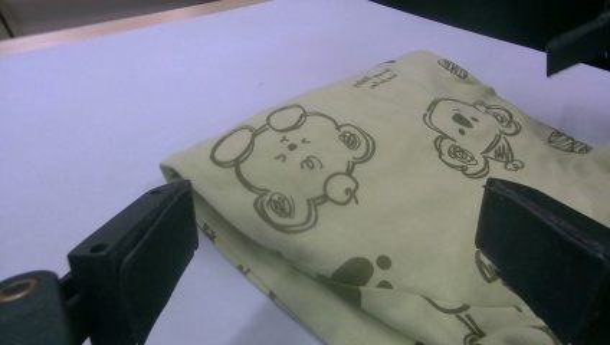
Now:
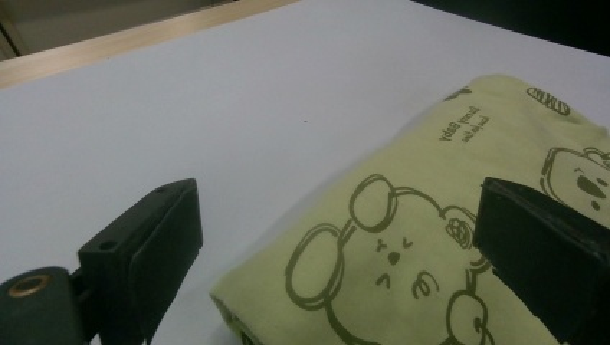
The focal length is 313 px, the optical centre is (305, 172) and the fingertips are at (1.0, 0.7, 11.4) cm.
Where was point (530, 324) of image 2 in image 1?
[388, 194]
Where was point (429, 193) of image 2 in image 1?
[332, 115]
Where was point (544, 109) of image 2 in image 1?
[448, 74]
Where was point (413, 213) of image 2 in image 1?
[316, 126]
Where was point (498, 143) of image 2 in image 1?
[398, 90]
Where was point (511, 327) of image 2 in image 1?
[373, 195]
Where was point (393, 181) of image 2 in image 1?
[307, 108]
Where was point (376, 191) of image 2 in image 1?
[291, 112]
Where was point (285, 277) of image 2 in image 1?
[211, 150]
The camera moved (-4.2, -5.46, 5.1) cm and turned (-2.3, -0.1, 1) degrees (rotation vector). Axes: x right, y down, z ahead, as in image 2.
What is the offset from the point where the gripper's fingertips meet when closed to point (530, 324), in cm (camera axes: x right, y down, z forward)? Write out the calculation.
Match in image 1: (388, 194)
Lens distortion: small
Without the rotation = (388, 194) rotated by (2.3, 0.1, -1) degrees = (389, 180)
Parallax in y = 180 - 324 = -144 px
Pixels from centre = 180 - 172 = 8 px
Depth = (focal length · move down - pixels from centre · move ahead) / parallax = (313 · (-5.46) - 8 · 5.1) / (-144) = (-1708.98 - 40.8) / (-144) = -1749.78 / (-144) = 12.2 cm
Right of the camera ≈ 8.9 cm
Down from the camera ≈ 6.0 cm
From the fingertips = (right, down, depth) - fingertips = (8.9, 6.0, 12.2) - (1.0, 0.7, 11.4) = (7.9, 5.3, 0.8) cm
Between the fingers? no
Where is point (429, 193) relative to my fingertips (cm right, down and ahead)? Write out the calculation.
Match in image 1: (332, 115)
Lens distortion: small
Without the rotation = (332, 115) rotated by (2.3, 0.1, -1) degrees = (332, 101)
Parallax in x = 332 - 429 = -97 px
Pixels from centre = 332 - 305 = 27 px
Depth = (focal length · move right - pixels from centre · move ahead) / parallax = (313 · (-4.2) - 27 · 5.1) / (-97) = (-1314.6 - 137.7) / (-97) = -1452.3 / (-97) = 15.0 cm
Right of the camera = (x - centre x) · depth / focal length = (429 - 305) · 15.0 / 313 = 5.9 cm
Down from the camera = (y - centre y) · depth / focal length = (193 - 172) · 15.0 / 313 = 1.0 cm
From the fingertips = (right, down, depth) - fingertips = (5.9, 1.0, 15.0) - (1.0, 0.7, 11.4) = (4.9, 0.3, 3.6) cm
Between the fingers? no
